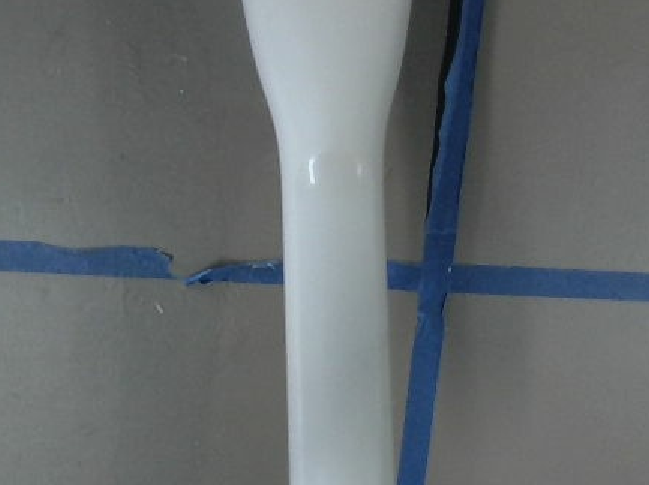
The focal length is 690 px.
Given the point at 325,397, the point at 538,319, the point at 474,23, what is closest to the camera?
the point at 325,397

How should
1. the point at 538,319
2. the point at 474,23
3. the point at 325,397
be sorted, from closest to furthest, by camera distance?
the point at 325,397 < the point at 474,23 < the point at 538,319

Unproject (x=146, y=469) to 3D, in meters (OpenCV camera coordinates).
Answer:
(-0.061, 0.078, 0.238)

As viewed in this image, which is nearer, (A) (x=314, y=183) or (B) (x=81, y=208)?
(A) (x=314, y=183)

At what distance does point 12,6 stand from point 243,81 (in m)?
0.065

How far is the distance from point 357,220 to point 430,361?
0.313 feet

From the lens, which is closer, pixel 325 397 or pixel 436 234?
pixel 325 397

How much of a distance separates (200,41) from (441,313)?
0.365 ft

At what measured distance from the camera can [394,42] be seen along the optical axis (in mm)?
150

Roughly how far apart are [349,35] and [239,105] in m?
0.067

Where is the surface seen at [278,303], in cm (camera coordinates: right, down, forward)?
(-1.5, 2.0, 22.2)

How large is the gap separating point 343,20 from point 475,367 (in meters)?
0.131

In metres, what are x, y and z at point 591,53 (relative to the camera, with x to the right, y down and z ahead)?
(0.078, -0.056, 0.203)

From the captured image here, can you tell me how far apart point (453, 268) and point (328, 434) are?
0.087m

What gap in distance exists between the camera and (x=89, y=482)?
23.9 cm

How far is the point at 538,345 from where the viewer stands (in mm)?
229

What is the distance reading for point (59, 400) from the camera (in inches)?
9.05

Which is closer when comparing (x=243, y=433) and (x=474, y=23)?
(x=474, y=23)

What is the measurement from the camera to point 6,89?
0.665 feet

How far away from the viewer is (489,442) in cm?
23.9

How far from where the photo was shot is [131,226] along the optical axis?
21.4 cm

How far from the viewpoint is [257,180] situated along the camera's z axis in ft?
0.692

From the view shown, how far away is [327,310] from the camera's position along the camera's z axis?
0.493 feet
